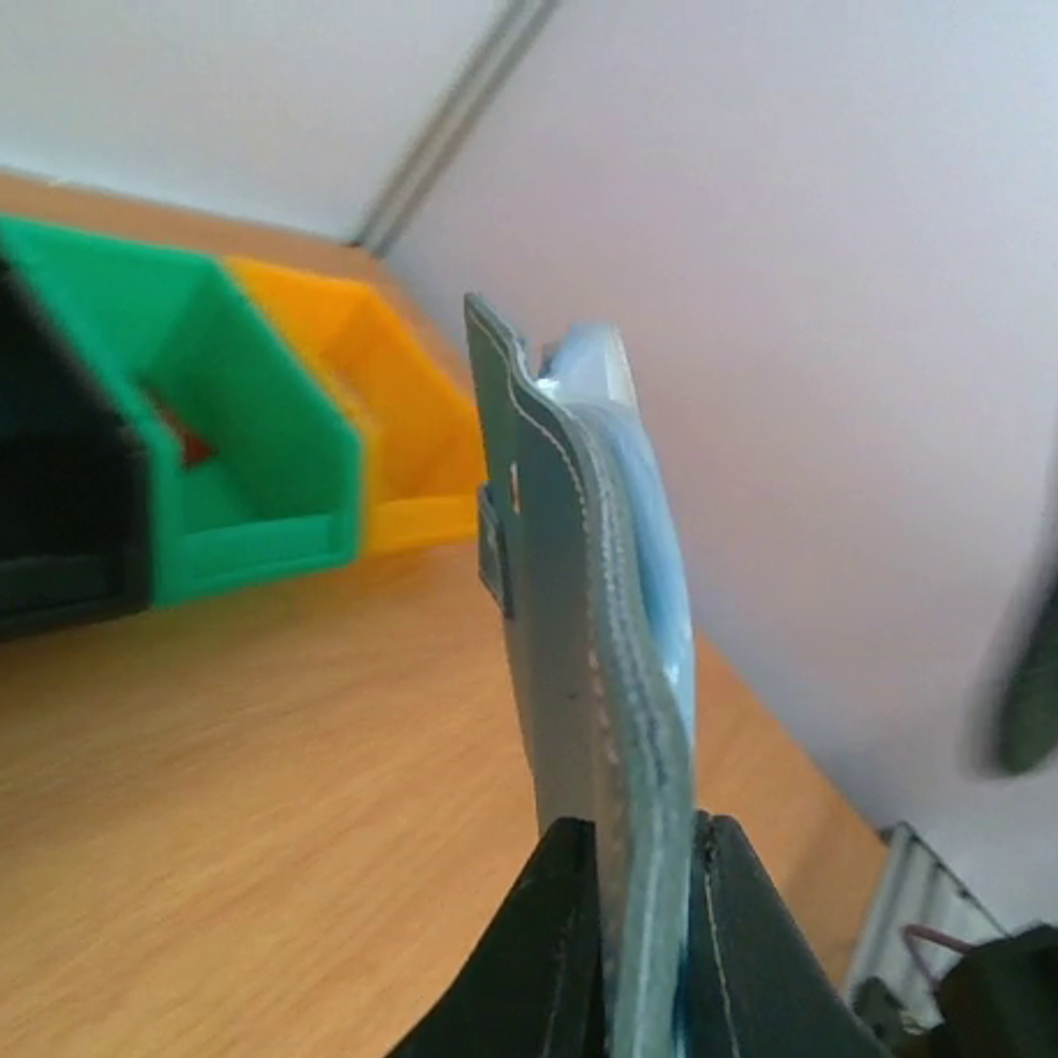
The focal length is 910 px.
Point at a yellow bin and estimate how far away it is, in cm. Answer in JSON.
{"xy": [359, 347], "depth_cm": 59.4}
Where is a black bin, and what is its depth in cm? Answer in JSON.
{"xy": [26, 467], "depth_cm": 37.6}
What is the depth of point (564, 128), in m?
0.78
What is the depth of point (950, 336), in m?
0.68
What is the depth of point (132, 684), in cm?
36.8
